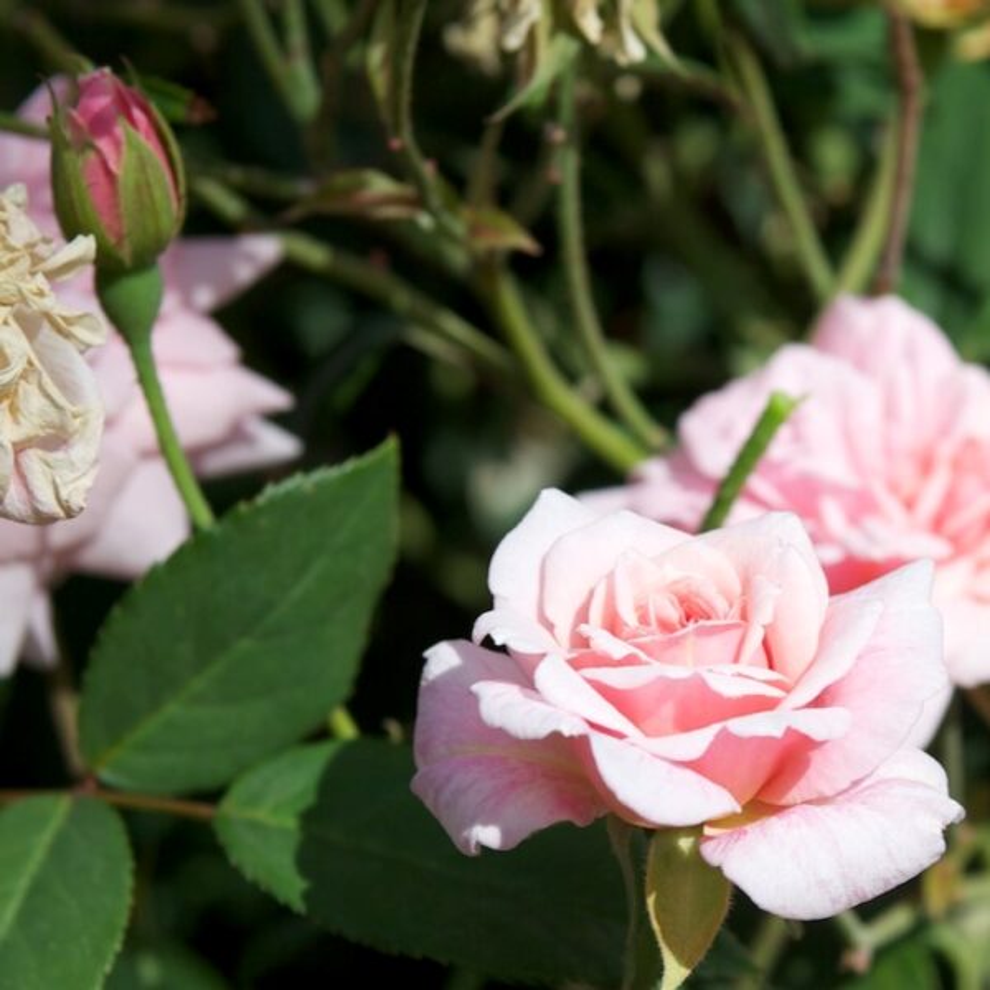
Does the green stem seen at x=581, y=279 appear deeper in the image than the pink rose seen at x=695, y=705? Answer yes or no. Yes
Does pixel x=522, y=18 appear deeper in the image than the pale pink petal seen at x=840, y=842? Answer yes or no. Yes
Does pixel x=764, y=733 appear deeper in the image than the green leaf seen at x=418, y=872? Answer yes or no. No
How far is pixel x=243, y=81 from where the picture was taken? In cm, please. 65.6 centimetres
Camera-to-pixel x=832, y=152 range? In cm, please. 67.6 centimetres
Distance of pixel x=764, y=733 relative to the pale pink petal seen at x=840, y=842? In cm, please. 1.6 centimetres
In the actual world, the green stem seen at x=581, y=279 is how far from the pink rose seen at x=695, y=705? In cm, please. 14.0 centimetres
